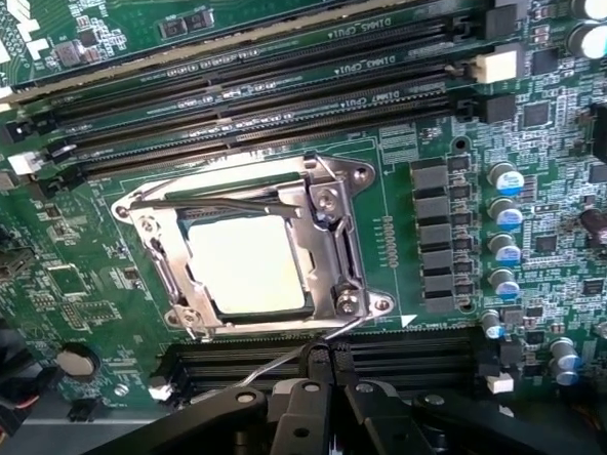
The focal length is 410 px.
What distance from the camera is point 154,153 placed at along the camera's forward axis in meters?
0.141

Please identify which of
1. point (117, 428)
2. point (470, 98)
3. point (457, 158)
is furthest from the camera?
point (117, 428)

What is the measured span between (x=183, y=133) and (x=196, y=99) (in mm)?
13

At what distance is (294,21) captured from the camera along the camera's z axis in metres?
0.114

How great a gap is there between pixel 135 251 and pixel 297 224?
0.074m

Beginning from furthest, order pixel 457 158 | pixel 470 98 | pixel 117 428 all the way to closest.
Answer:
pixel 117 428 → pixel 457 158 → pixel 470 98

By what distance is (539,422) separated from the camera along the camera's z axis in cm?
17.2

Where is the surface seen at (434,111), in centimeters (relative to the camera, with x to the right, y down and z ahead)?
(3.9, -3.5, 12.1)

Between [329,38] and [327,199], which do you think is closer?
[329,38]

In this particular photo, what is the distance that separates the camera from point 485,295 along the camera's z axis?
0.155m

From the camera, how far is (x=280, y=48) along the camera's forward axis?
0.121 m

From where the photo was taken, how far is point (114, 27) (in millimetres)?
125

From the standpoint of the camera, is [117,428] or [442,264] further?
[117,428]

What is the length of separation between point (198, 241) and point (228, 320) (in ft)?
0.132

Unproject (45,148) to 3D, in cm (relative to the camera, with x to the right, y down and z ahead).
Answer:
(-8.7, -2.7, 13.4)

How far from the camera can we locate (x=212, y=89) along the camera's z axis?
128mm

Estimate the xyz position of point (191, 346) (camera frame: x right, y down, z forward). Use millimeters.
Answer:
(-53, 57, 189)

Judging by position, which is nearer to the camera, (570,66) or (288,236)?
(570,66)

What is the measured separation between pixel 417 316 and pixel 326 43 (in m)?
0.109

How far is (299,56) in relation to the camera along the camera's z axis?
0.121m

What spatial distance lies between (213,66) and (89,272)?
0.366 feet

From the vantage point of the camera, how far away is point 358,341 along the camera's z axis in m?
0.172

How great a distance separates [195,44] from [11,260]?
0.122 metres
